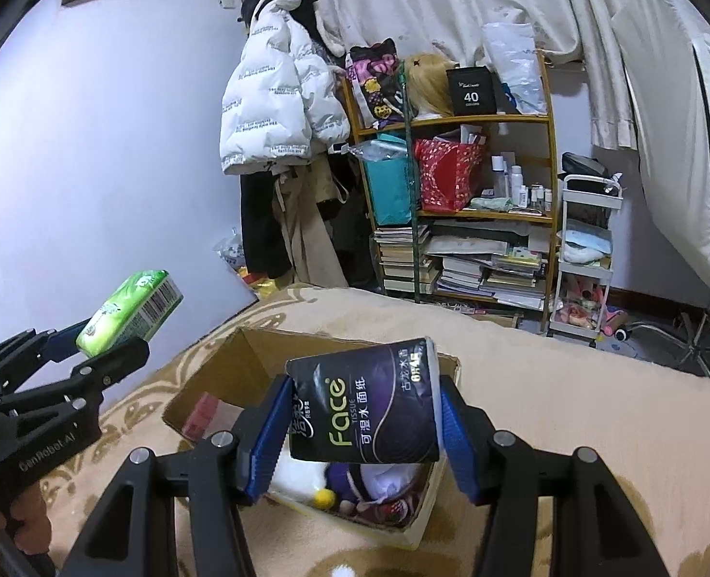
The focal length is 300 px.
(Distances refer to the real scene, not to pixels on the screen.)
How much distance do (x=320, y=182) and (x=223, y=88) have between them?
0.733 metres

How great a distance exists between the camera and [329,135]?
0.931 metres

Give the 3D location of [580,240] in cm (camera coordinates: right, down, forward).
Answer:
(70.6, -16.3, 73.2)

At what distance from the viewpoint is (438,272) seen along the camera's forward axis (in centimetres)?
112.9

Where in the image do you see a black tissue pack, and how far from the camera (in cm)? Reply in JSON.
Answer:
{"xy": [365, 404], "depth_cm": 10.3}

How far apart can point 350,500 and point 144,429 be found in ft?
1.199

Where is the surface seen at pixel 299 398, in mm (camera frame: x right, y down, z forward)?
(-23, 44, 114)

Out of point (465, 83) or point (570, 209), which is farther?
point (570, 209)

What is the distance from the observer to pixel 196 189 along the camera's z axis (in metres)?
1.120

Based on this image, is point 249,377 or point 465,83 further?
point 465,83

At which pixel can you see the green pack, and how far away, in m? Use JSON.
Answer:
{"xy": [128, 313], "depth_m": 0.138}

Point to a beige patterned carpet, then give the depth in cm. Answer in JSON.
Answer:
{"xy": [582, 419], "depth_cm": 23.6}

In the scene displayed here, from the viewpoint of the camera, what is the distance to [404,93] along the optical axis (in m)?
0.846

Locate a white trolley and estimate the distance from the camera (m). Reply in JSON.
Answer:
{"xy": [587, 255], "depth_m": 0.704}

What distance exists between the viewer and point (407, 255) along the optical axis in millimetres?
1083

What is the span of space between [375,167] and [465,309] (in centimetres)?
62.1

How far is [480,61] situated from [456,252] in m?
0.714

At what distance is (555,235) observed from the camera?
0.775 metres

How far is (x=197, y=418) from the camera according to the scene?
0.198 m

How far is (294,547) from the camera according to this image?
0.194 m

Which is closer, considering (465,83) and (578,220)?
(465,83)
